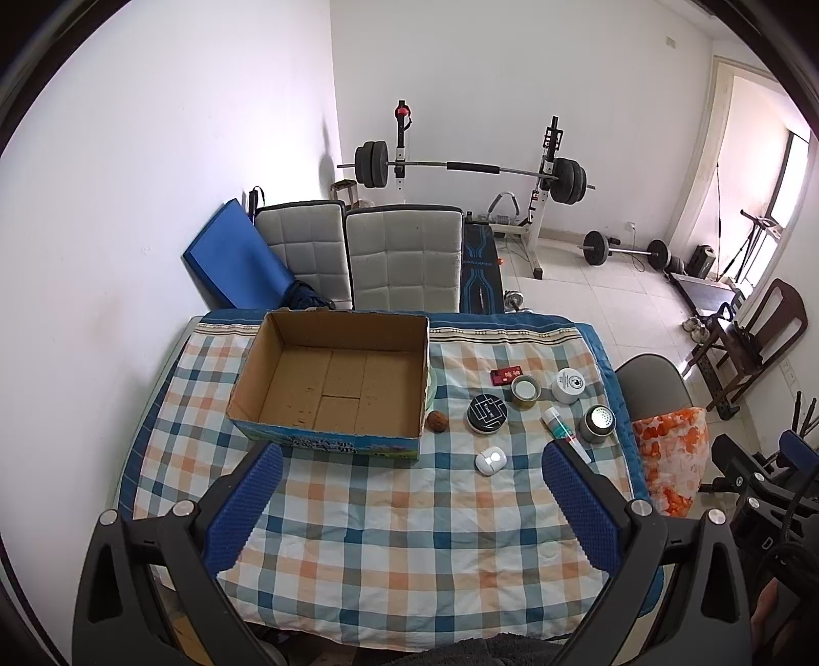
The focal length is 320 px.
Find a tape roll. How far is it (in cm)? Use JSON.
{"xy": [524, 391], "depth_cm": 58.6}
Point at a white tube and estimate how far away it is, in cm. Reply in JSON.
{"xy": [563, 430], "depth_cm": 51.8}
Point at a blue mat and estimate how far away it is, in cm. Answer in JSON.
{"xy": [235, 262], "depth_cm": 88.0}
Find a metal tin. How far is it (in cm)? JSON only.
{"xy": [598, 423], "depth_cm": 49.9}
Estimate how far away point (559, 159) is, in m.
1.57
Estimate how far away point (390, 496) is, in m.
0.47
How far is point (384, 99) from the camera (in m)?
1.61
